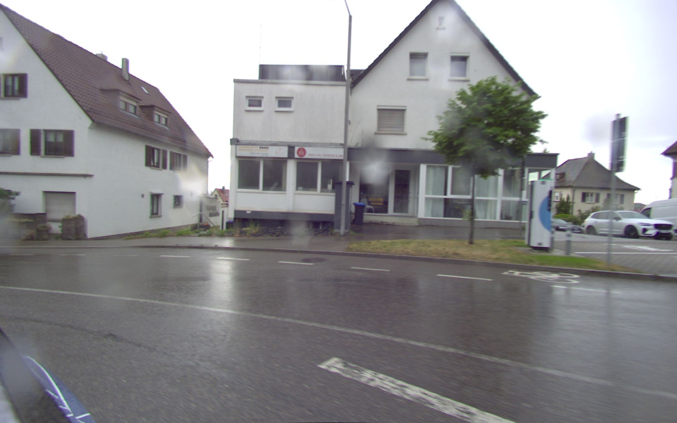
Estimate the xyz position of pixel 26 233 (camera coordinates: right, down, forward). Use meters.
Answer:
(-12.90, 0.95, 14.80)

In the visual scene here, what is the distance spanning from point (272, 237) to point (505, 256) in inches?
332

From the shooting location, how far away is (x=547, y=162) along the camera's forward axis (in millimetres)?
15519

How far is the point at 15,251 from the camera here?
12.3 meters

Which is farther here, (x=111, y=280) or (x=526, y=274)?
(x=111, y=280)

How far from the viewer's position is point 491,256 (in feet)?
27.8

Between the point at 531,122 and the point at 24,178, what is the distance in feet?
75.2

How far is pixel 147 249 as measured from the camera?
1200 centimetres

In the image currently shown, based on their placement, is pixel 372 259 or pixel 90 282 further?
pixel 90 282

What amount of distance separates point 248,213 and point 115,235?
30.1 feet

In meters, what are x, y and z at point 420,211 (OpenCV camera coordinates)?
(4.34, 0.05, 17.53)

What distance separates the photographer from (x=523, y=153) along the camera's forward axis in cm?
951

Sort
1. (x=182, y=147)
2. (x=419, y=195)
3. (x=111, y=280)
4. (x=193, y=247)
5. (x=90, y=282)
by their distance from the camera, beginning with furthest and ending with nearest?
(x=182, y=147) → (x=111, y=280) → (x=90, y=282) → (x=419, y=195) → (x=193, y=247)

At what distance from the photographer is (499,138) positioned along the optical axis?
347 inches

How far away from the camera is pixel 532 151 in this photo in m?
9.57

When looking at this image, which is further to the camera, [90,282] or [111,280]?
[111,280]

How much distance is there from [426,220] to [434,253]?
701 cm

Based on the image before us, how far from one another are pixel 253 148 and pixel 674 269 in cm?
1441

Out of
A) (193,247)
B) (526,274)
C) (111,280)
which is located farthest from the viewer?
(111,280)

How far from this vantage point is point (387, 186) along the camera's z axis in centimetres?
2119

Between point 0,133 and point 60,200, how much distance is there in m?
4.98

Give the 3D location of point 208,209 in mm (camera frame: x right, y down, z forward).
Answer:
(-11014, -33, 31116)

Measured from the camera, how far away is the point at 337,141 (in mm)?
16307
